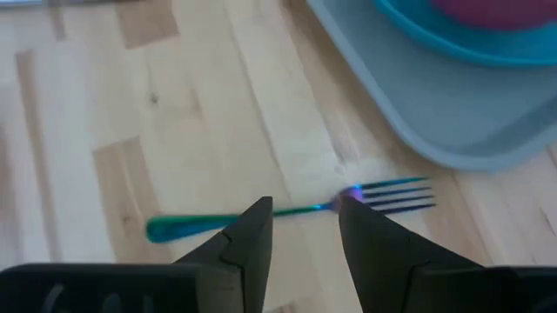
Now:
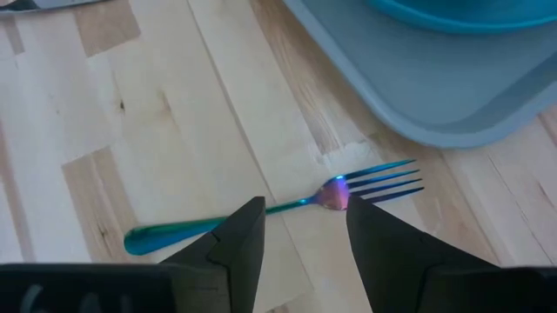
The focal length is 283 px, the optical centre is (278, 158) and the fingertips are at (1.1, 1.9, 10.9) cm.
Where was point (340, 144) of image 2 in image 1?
[358, 156]
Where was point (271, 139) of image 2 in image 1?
[293, 145]
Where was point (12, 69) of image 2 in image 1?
[53, 54]
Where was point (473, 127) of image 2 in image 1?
[484, 152]
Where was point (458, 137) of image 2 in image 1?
[469, 160]
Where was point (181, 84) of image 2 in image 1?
[212, 85]
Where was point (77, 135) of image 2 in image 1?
[109, 123]
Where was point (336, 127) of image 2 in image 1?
[355, 139]
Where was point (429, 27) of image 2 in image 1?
[451, 54]
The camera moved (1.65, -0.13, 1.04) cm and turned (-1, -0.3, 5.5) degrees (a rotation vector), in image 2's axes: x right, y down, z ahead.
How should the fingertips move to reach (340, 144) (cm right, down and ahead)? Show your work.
In image 1: (358, 156)
Lens distortion: small
With the camera's turn undone = (358, 156) rotated by (1, 0.3, -5.5) degrees = (359, 143)
Disparity in x = 359 - 340 = 19 px
Pixels from centre = 359 - 278 = 81 px
Depth = (focal length · move right - pixels from centre · move ahead) / disparity = (283 · 1.65 - 81 · 1.04) / 19 = (466.95 - 84.24) / 19 = 382.71 / 19 = 20.1 cm
Right of the camera = (x - centre x) · depth / focal length = (340 - 278) · 20.1 / 283 = 4.4 cm
Down from the camera = (y - centre y) · depth / focal length = (144 - 158) · 20.1 / 283 = -1.0 cm
From the fingertips = (right, down, depth) - fingertips = (4.4, -1.0, 20.1) - (1.1, 1.9, 10.9) = (3.3, -2.9, 9.2) cm
Between the fingers? no
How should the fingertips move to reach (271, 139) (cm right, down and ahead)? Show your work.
In image 1: (293, 145)
Lens distortion: small
With the camera's turn undone = (293, 145) rotated by (1, 0.3, -5.5) degrees = (293, 139)
Disparity in x = 293 - 271 = 22 px
Pixels from centre = 293 - 278 = 15 px
Depth = (focal length · move right - pixels from centre · move ahead) / disparity = (283 · 1.65 - 15 · 1.04) / 22 = (466.95 - 15.6) / 22 = 451.35 / 22 = 20.5 cm
Right of the camera = (x - centre x) · depth / focal length = (271 - 278) · 20.5 / 283 = -0.5 cm
Down from the camera = (y - centre y) · depth / focal length = (139 - 158) · 20.5 / 283 = -1.4 cm
From the fingertips = (right, down, depth) - fingertips = (-0.5, -1.4, 20.5) - (1.1, 1.9, 10.9) = (-1.6, -3.3, 9.6) cm
Between the fingers? no
